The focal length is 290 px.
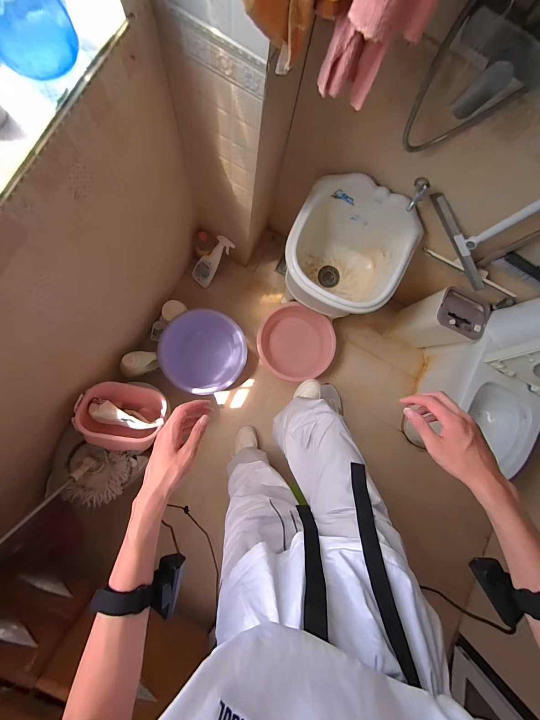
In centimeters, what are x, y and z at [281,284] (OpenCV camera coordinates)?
(5.4, -36.9, 138.7)

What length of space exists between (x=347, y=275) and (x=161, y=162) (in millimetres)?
756

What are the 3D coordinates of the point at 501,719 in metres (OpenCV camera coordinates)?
(0.893, 1.384, 1.099)

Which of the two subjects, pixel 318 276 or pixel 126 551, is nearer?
pixel 126 551

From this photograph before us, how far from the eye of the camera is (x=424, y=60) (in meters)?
0.591

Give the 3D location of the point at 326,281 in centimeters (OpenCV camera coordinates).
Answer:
(23.6, -32.7, 118.7)

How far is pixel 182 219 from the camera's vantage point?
1013mm

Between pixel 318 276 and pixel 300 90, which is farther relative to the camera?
pixel 318 276

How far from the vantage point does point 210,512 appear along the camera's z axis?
1224 mm

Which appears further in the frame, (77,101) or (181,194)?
(181,194)

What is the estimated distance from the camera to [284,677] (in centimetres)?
29.1

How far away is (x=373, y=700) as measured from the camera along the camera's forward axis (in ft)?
0.915

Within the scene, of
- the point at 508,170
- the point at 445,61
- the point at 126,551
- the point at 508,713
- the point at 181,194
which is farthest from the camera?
the point at 508,713

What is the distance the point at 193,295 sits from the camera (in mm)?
1323

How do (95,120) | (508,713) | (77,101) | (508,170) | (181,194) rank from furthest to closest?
(508,713) > (181,194) > (508,170) > (95,120) > (77,101)

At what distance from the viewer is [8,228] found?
18.86 inches

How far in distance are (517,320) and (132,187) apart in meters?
1.287

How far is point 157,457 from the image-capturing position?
1.367ft

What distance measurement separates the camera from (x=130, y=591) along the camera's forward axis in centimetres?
34.6

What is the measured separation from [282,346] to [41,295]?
3.485 ft

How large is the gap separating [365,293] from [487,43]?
0.727 metres

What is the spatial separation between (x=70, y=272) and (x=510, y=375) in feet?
4.690

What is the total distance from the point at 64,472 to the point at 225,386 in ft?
2.065
